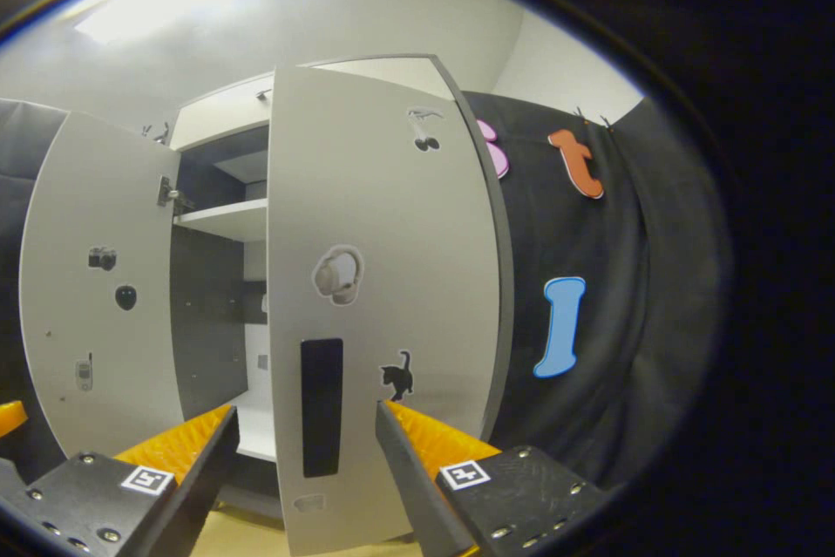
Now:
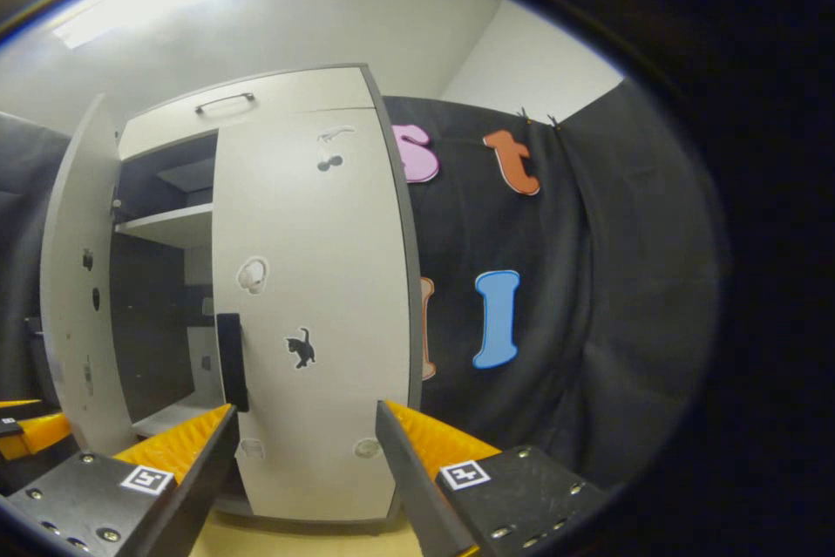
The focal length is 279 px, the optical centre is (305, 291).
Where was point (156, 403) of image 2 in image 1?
[208, 403]
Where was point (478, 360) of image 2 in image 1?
[539, 369]
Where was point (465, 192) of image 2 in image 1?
[534, 192]
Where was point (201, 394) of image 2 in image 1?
[256, 394]
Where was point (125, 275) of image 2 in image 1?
[182, 271]
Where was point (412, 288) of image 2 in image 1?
[503, 299]
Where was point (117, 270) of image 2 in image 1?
[176, 265]
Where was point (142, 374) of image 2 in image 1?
[196, 373]
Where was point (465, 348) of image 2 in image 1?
[528, 356]
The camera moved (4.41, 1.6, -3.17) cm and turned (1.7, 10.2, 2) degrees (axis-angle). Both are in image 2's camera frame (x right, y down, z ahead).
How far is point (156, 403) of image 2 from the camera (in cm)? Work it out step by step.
Same point in image 1: (208, 403)
Lens distortion: too large to triangulate
Depth by eye: about 55.9 cm
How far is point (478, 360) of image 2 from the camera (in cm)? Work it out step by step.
Same point in image 1: (539, 369)
Lens distortion: too large to triangulate
Depth by eye: about 65.9 cm
